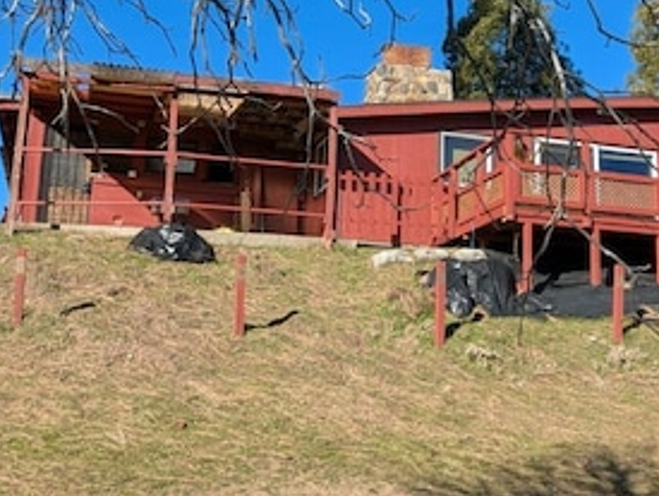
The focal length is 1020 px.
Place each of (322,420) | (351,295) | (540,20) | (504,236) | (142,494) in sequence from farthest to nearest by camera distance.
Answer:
(504,236) > (351,295) > (322,420) > (142,494) > (540,20)

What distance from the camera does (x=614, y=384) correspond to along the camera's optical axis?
12.3 m

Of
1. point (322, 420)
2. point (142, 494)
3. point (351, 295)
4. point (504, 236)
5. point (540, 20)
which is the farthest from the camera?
point (504, 236)

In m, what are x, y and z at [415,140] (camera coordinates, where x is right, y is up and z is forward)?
(1.69, 2.11, 19.72)

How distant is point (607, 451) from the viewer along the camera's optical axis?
33.2 feet

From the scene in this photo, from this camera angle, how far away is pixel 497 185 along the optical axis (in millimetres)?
15913

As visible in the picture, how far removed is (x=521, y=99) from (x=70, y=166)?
60.4 ft

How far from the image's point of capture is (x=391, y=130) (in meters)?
19.7

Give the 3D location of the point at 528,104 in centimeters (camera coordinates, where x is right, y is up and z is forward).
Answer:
(52, 37, 260)

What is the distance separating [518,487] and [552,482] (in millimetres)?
365

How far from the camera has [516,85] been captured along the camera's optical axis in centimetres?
255

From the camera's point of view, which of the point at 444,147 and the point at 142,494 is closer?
the point at 142,494

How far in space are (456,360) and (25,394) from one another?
506 centimetres

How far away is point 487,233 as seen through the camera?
1748 centimetres

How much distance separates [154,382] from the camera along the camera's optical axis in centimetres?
1147

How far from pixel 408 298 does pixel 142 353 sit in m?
3.97

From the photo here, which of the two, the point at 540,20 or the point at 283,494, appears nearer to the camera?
the point at 540,20

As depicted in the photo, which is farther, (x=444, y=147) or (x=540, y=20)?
(x=444, y=147)

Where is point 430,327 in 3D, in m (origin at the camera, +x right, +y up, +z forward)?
(1.34, -1.04, 13.57)

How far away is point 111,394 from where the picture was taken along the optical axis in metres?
11.1

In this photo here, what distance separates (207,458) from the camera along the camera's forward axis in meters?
9.53

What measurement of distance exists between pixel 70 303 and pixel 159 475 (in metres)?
5.05

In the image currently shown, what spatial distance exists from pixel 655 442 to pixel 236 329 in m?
5.28
